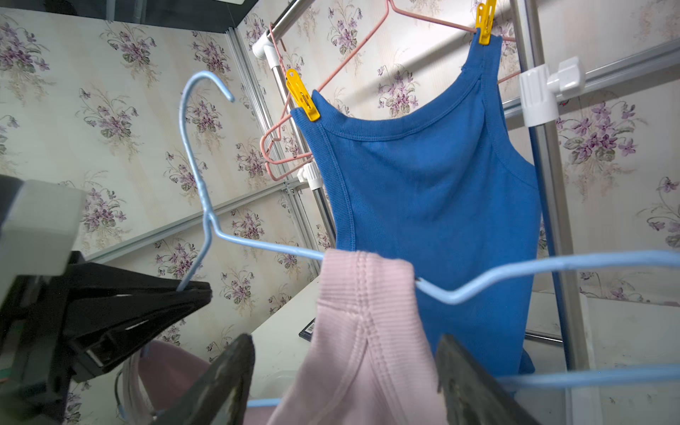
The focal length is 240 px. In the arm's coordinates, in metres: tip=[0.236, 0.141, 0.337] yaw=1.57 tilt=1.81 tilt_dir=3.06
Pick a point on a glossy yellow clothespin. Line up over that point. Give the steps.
Glossy yellow clothespin: at (294, 83)
Where the gripper would land: (358, 386)
Error right in the image ~ -0.005 m
Error up in the image ~ 0.199 m
Image right, in the arm's axes = (cos(yaw), sin(yaw)) = (cos(1.57), sin(1.57)) = (0.001, 1.000)
Image up, in the arm's axes = (-sin(yaw), cos(yaw)) = (-1.000, 0.001)
Move = error right * image right + error up * image up = -0.005 * (0.001, 1.000) + 0.199 * (-1.000, 0.001) = (-0.199, -0.005) m
Target = tip + move = (0.236, 0.141) + (-0.199, -0.005) = (0.037, 0.136) m
Length of the move = sqrt((-0.199)**2 + (-0.005)**2) = 0.199 m
Lined up before moving (within 0.02 m)? 0.199 >= 0.02, so no
